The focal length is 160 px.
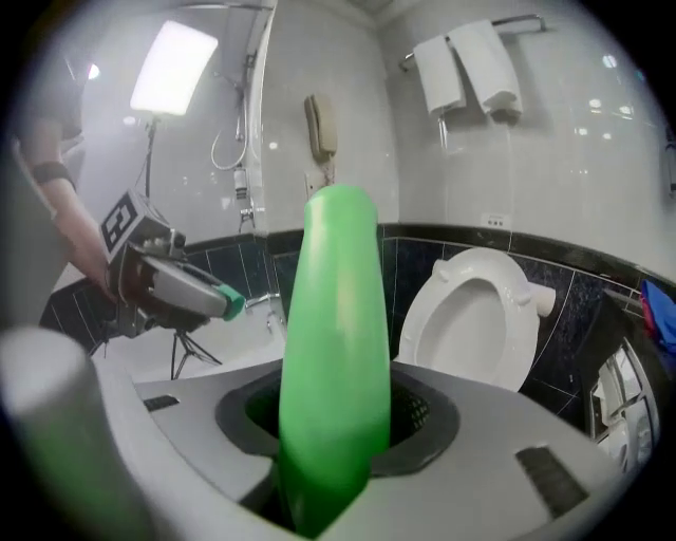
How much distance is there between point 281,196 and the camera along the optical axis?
417 mm

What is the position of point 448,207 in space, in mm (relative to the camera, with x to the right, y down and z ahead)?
(404, -244, 499)

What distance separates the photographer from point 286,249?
463mm

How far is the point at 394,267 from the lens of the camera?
0.770 metres

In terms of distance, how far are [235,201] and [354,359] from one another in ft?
3.685

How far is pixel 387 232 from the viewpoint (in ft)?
2.240

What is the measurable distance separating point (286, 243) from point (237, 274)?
81.9 centimetres

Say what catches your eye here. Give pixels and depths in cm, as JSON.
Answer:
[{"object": "bottle", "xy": [333, 360], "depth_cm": 6.5}]

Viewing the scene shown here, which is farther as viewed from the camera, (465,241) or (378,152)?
(378,152)

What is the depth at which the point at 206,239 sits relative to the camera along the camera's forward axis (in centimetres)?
85.9

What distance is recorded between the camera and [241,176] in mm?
672

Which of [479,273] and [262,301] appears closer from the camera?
[479,273]

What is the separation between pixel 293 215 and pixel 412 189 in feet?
1.678

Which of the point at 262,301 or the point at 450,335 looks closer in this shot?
the point at 450,335

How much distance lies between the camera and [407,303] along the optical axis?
0.767 metres

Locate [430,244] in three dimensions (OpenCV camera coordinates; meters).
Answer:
(0.375, -0.119, 0.601)

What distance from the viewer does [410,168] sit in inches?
22.73

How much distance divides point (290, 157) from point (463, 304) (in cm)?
62.8
